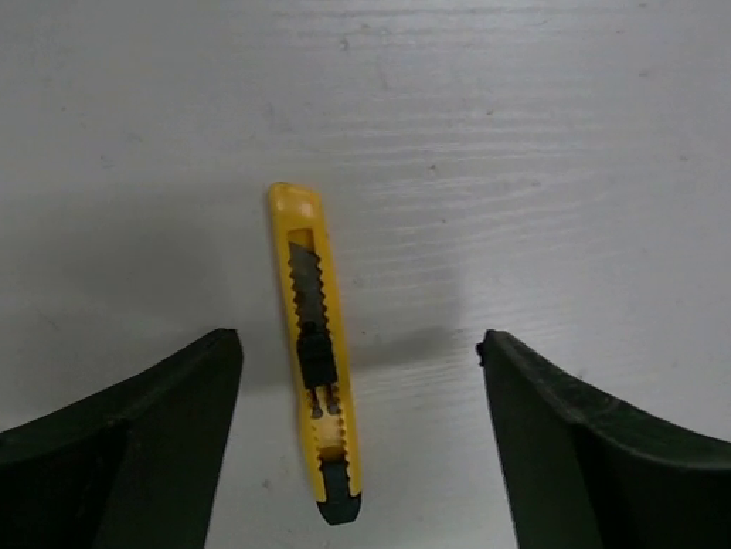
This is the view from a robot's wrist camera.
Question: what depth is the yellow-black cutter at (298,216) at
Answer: Somewhere near 144 mm.

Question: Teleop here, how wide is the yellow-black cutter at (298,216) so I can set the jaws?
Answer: Probably around 15 mm.

